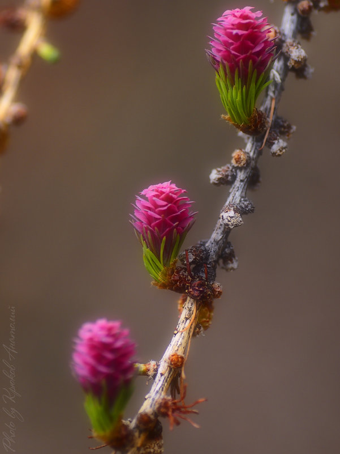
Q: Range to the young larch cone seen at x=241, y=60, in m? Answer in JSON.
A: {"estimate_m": 0.115}
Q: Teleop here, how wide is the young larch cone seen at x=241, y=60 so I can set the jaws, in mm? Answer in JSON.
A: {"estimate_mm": 10}
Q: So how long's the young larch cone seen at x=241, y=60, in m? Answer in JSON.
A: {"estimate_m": 0.020}
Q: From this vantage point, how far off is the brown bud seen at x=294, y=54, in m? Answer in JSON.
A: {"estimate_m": 0.128}
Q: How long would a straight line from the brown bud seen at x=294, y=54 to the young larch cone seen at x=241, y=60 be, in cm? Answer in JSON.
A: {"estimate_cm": 1.8}
